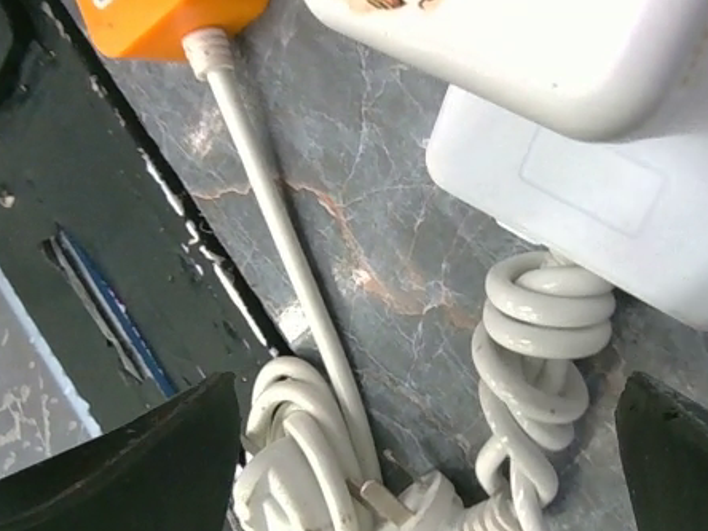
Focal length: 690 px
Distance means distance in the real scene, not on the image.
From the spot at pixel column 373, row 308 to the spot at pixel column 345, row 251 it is 2 cm.
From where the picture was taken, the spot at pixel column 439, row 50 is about 9 cm away.
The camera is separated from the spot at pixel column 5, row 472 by 38 cm.
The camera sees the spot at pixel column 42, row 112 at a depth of 29 cm.
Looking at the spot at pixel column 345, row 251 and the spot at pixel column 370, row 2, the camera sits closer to the spot at pixel column 370, row 2.
